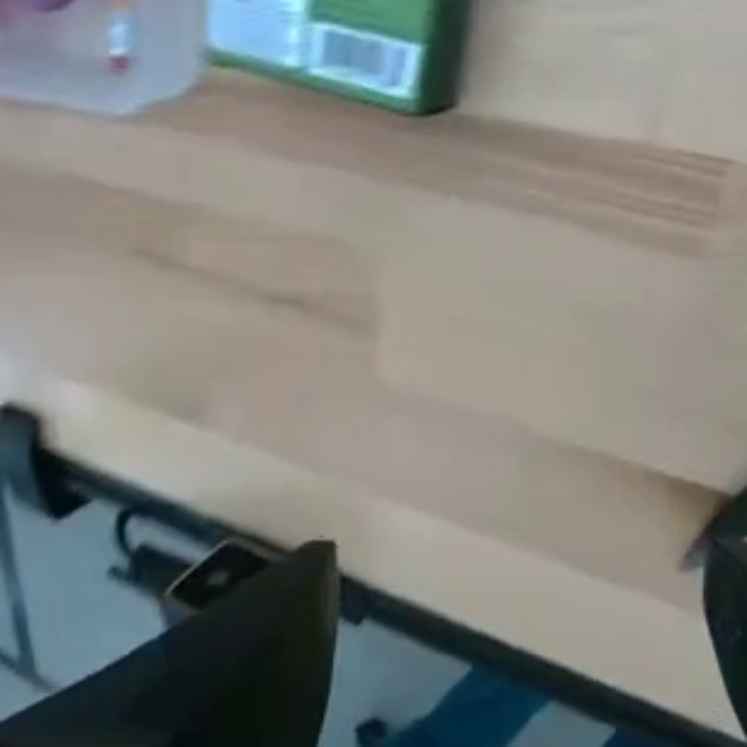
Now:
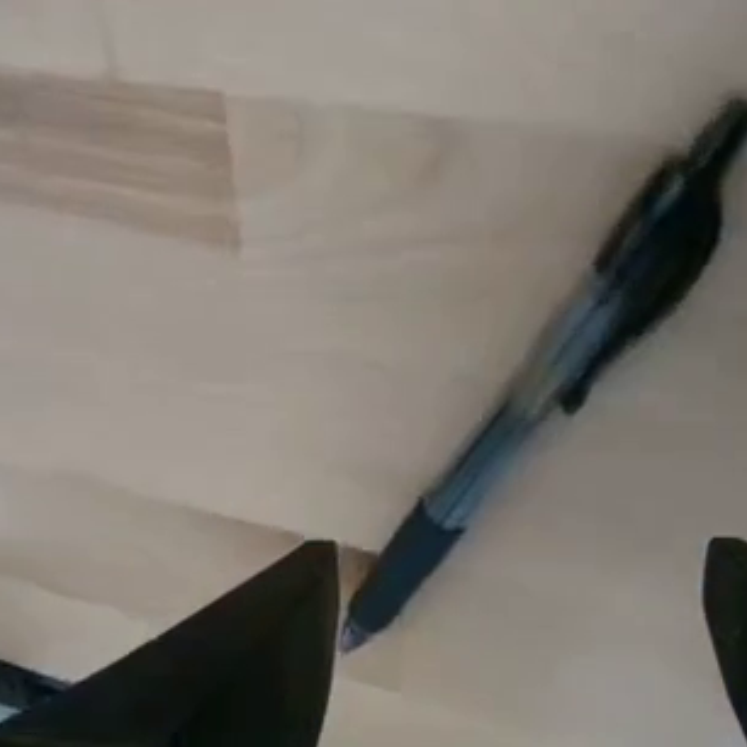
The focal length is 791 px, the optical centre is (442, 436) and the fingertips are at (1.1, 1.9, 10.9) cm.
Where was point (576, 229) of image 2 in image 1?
out of view
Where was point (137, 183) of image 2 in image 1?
[640, 211]
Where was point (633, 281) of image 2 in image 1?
out of view
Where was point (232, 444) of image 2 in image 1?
[638, 399]
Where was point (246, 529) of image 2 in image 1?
[617, 466]
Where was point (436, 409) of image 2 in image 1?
out of view
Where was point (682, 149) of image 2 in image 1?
out of view
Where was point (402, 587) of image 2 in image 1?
out of view
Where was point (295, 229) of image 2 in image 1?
out of view
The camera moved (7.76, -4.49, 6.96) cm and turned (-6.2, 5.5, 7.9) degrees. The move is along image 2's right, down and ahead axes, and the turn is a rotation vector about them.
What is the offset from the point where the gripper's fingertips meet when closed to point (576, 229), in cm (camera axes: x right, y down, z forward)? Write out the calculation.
In image 1: out of view, so can't triangulate
Estimated depth ~ 12.2 cm
Right of the camera = (x - centre x) * depth / focal length = (576 - 442) * 12.2 / 791 = 2.1 cm
Down from the camera = (y - centre y) * depth / focal length = (229 - 436) * 12.2 / 791 = -3.2 cm
Offset = (right, down, depth) - fingertips = (2.1, -3.2, 12.2) - (1.1, 1.9, 10.9) = (1.0, -5.1, 1.3) cm
Between the fingers? no
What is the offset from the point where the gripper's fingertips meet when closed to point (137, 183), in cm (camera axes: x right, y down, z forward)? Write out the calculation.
In image 1: (640, 211)
Lens distortion: small
Without the rotation = (640, 211) rotated by (6.2, -5.5, -7.9) degrees = (528, 99)
Parallax in x = 528 - 137 = 391 px
Pixels from centre = 528 - 442 = 86 px
Depth = (focal length * move right - pixels from centre * move ahead) / parallax = (791 * 7.76 - 86 * 6.96) / 391 = (6138.16 - 598.56) / 391 = 5539.6 / 391 = 14.2 cm
Right of the camera = (x - centre x) * depth / focal length = (137 - 442) * 14.2 / 791 = -5.5 cm
Down from the camera = (y - centre y) * depth / focal length = (183 - 436) * 14.2 / 791 = -4.5 cm
Offset = (right, down, depth) - fingertips = (-5.5, -4.5, 14.2) - (1.1, 1.9, 10.9) = (-6.6, -6.4, 3.3) cm
Between the fingers? no
